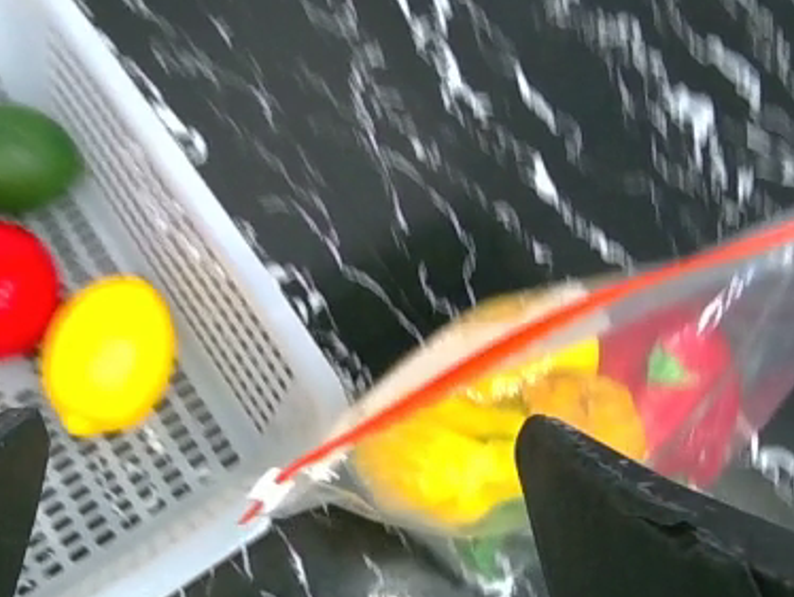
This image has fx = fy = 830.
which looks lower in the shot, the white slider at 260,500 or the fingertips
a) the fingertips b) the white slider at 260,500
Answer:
b
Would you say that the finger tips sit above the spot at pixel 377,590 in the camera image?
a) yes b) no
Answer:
a
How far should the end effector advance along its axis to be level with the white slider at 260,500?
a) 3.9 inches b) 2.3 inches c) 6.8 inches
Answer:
b
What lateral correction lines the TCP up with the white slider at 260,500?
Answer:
0.4 inches left
